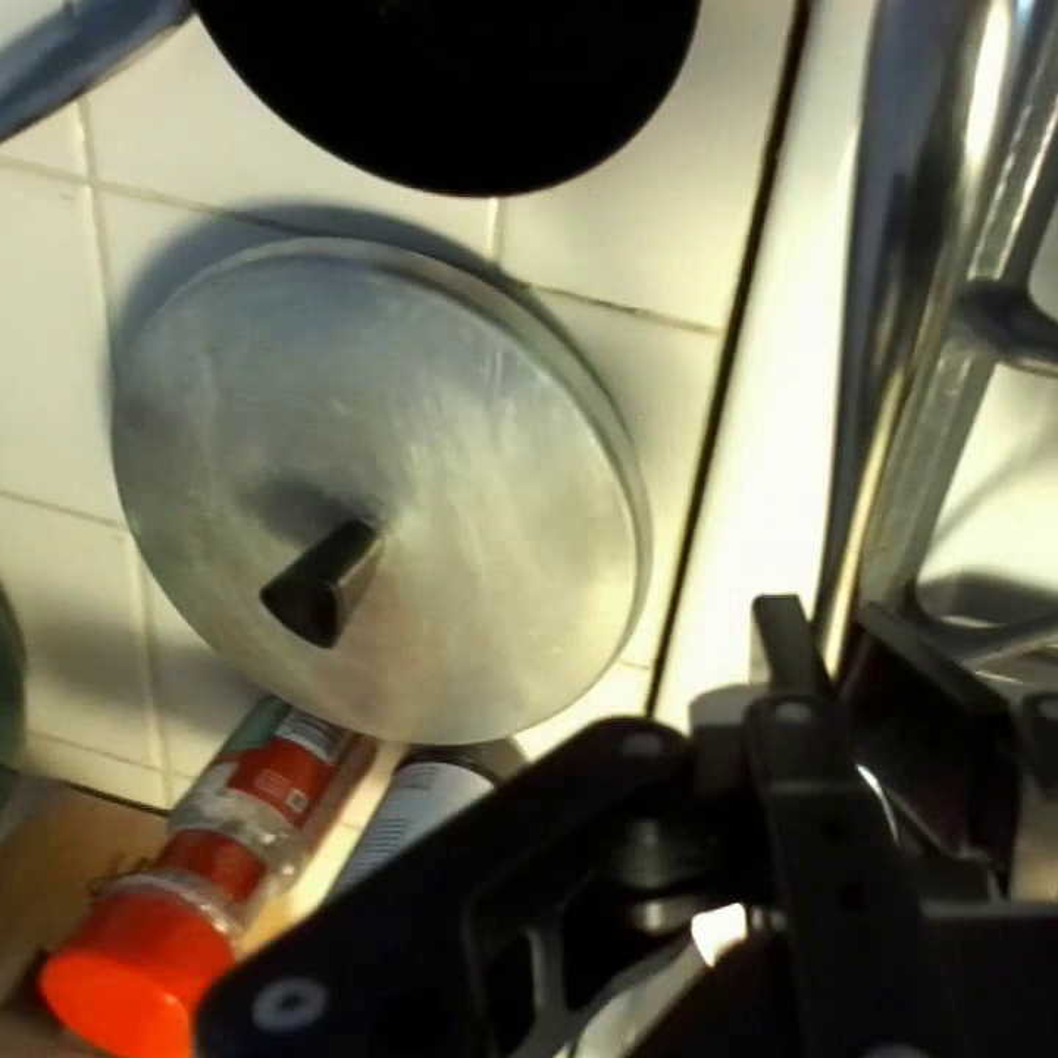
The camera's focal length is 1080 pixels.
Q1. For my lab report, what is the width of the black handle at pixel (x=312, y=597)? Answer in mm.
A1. around 19 mm

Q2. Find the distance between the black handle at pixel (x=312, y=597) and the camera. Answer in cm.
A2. around 26.8 cm

